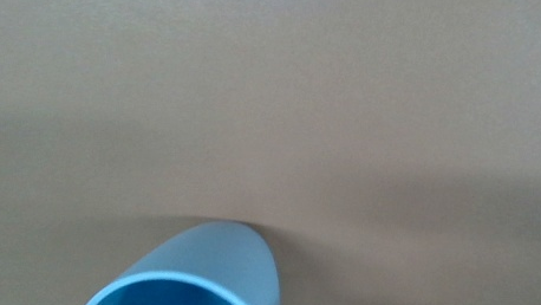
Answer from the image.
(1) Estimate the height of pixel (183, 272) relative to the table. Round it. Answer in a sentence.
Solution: Its height is 10 centimeters.
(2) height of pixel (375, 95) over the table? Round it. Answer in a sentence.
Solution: Its height is 0 centimeters.
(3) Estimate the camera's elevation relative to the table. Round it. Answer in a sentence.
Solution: It's 25 centimeters up.
